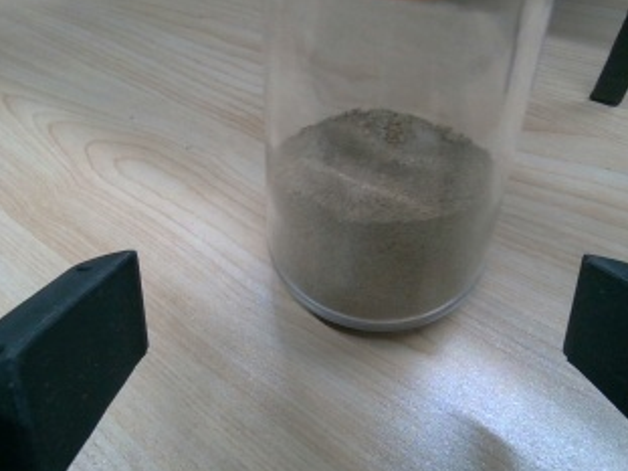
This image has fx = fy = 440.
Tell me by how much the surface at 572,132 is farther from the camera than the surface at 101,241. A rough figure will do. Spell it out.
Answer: Five centimetres
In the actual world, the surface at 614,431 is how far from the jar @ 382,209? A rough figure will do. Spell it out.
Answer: Twelve centimetres
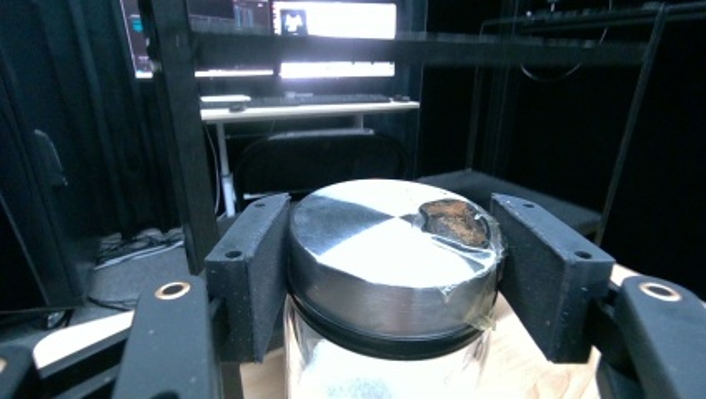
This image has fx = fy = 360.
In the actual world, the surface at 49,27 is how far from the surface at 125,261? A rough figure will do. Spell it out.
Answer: One hundred eighteen centimetres
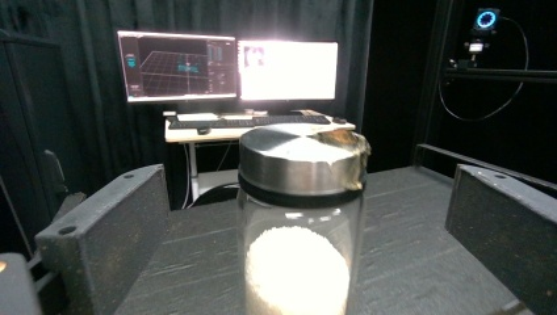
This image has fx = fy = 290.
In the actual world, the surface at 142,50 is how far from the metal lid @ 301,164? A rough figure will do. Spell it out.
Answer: One hundred eighty-eight centimetres
